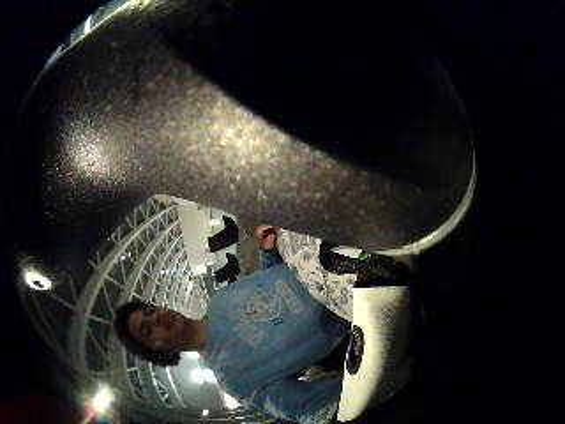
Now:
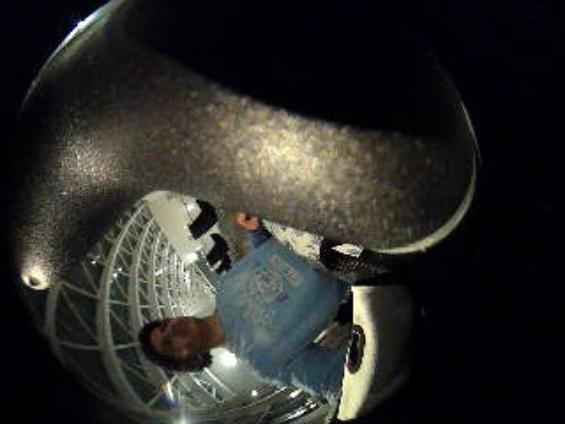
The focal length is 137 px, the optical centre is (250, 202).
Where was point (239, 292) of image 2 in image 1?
[234, 306]
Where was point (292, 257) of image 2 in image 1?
[297, 285]
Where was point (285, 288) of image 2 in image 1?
[282, 313]
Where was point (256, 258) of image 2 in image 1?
[261, 279]
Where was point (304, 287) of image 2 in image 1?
[302, 316]
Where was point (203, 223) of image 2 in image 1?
[223, 239]
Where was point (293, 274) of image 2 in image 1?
[294, 302]
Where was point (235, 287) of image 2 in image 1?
[232, 300]
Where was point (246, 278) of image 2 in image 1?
[245, 294]
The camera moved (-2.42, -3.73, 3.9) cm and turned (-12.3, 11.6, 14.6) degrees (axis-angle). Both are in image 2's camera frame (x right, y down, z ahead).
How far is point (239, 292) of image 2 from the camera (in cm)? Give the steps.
Match in image 1: (234, 306)
Lens distortion: too large to triangulate
Depth by eye ≈ 42.6 cm
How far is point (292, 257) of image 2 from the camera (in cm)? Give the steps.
Match in image 1: (297, 285)
Lens distortion: too large to triangulate
Depth by eye ≈ 43.9 cm
